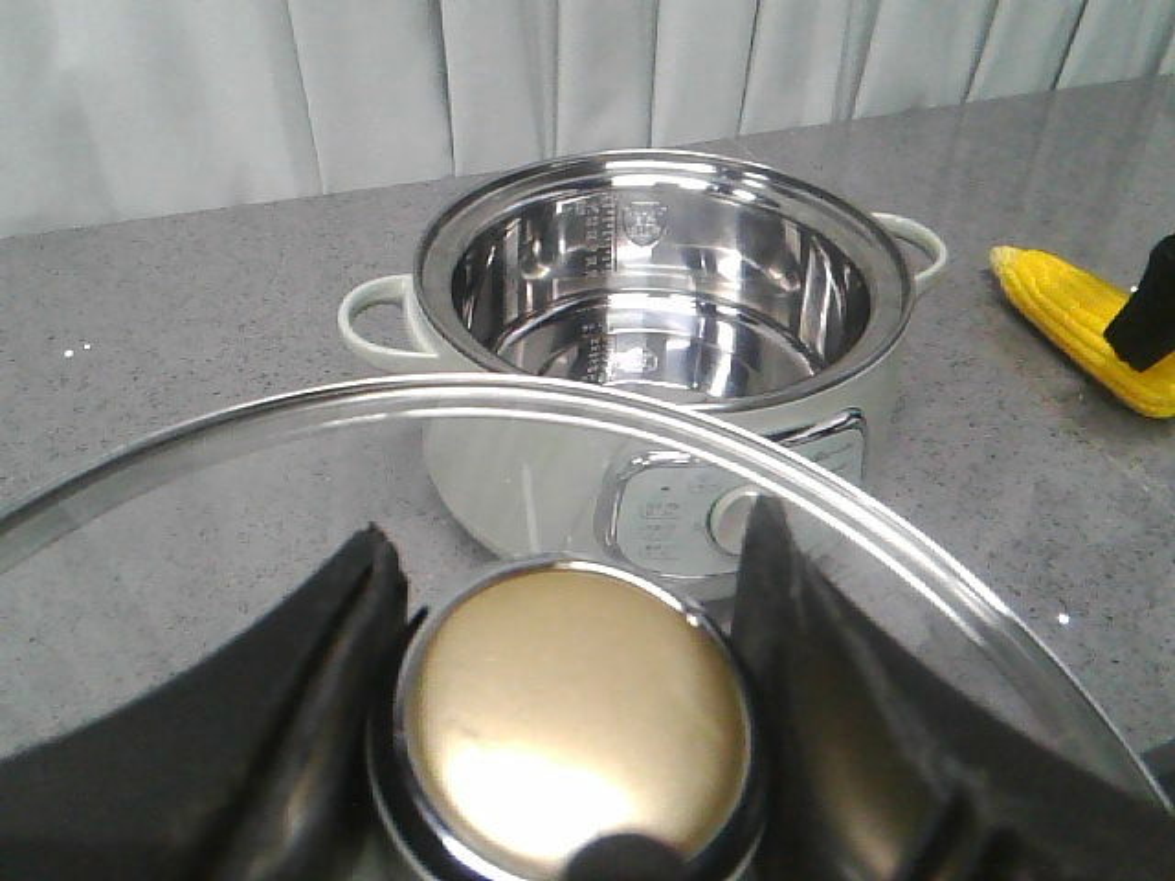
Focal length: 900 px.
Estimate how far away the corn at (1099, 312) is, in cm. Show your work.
Actual span ≈ 5.0 cm
Edge pixels: (1066, 351), (1119, 291)
Span in the image = √((1119 - 1066)² + (351 - 291)²) = 80 px
Distance = focal length × actual span / span in the image = 900 × 5.0 / 80 = 56.2 cm
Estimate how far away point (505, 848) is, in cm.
8.3
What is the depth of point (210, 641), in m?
0.429
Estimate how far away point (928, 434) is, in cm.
53.7
